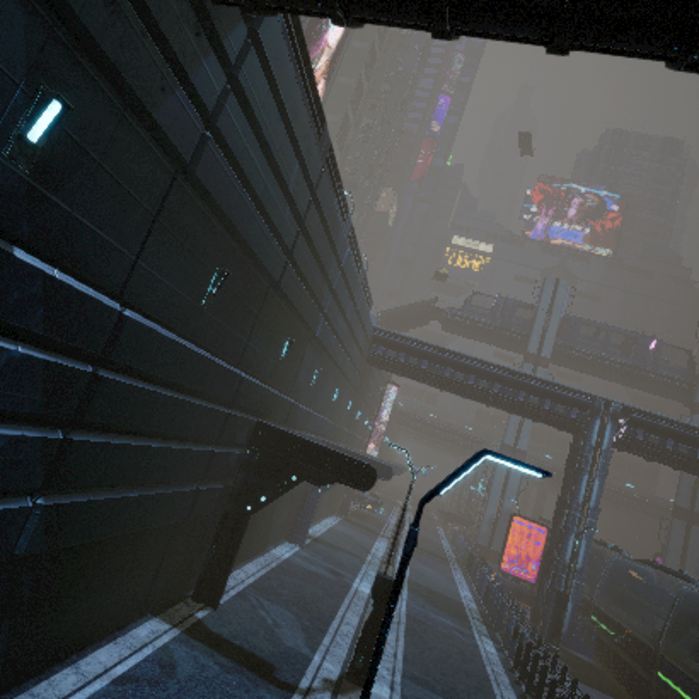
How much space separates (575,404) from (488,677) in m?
16.0

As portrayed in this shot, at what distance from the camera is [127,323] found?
7830 mm

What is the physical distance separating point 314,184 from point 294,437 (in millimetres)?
7030

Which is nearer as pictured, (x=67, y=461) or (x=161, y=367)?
(x=67, y=461)

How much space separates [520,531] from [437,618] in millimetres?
33879

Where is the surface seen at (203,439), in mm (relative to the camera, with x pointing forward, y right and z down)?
(12483, -3381, 1979)

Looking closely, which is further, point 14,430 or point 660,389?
point 660,389

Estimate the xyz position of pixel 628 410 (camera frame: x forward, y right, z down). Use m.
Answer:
(32.23, 14.61, 2.91)

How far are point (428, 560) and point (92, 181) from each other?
125 feet

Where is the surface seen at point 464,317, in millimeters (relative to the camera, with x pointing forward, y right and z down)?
(58030, 11386, -3615)

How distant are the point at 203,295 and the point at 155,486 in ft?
13.0

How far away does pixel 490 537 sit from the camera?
5300 centimetres

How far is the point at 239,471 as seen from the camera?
1566 centimetres

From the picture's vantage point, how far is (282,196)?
12.2 metres

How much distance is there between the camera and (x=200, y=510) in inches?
540

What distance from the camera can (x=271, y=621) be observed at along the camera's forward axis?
1629 centimetres

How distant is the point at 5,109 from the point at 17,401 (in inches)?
132

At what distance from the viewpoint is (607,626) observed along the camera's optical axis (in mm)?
29620

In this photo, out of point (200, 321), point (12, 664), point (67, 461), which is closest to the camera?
point (67, 461)

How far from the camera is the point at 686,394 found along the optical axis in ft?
184

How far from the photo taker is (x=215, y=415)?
12622mm

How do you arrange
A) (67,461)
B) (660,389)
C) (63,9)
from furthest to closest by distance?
(660,389) → (67,461) → (63,9)

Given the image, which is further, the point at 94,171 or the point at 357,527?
the point at 357,527
